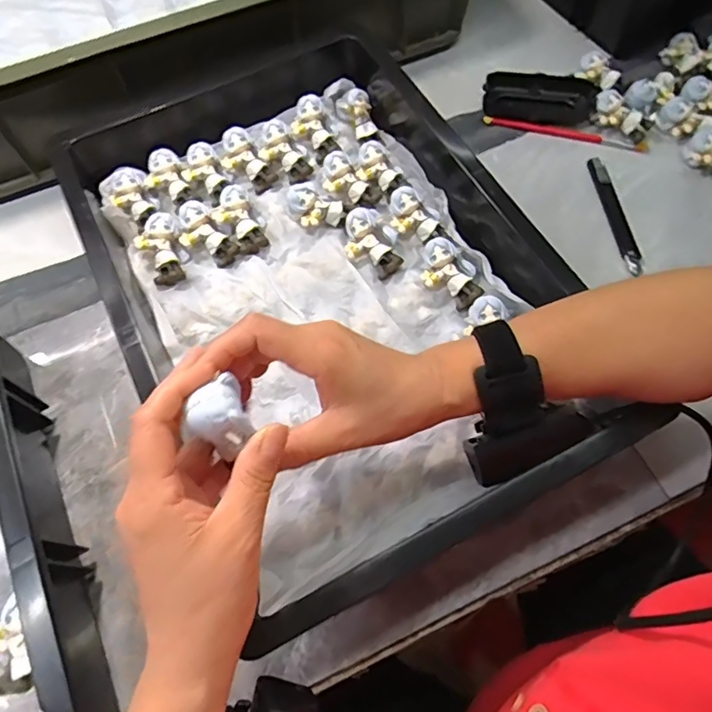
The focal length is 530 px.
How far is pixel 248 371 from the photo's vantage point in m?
0.279

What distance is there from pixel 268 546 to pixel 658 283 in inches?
11.20

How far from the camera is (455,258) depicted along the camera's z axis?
1.396 feet

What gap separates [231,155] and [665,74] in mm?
390

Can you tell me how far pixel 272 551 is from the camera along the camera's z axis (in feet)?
1.100

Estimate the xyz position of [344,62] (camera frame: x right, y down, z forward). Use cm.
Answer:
(-1.1, -27.5, 49.5)

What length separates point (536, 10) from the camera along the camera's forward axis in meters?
0.537

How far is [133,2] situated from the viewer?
1.773 ft

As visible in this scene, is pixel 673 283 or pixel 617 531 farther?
pixel 617 531

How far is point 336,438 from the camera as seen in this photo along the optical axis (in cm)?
27.1

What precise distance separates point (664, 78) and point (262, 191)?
0.369 metres

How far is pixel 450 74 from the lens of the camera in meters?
0.560

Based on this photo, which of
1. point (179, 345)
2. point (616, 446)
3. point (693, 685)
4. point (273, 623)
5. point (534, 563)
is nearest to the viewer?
point (693, 685)

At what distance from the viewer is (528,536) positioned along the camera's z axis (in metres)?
0.379

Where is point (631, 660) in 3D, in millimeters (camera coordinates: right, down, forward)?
(124, 137, 238)

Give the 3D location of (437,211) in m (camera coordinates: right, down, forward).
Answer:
(0.070, -0.125, 0.456)

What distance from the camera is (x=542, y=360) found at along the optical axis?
0.296m

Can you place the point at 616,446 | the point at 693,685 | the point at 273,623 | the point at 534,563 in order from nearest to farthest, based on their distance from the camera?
the point at 693,685 < the point at 273,623 < the point at 616,446 < the point at 534,563

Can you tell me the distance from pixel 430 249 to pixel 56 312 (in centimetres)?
33.6

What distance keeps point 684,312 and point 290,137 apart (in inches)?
14.30

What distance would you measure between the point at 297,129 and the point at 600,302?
320 mm

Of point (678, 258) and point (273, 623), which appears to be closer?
point (273, 623)
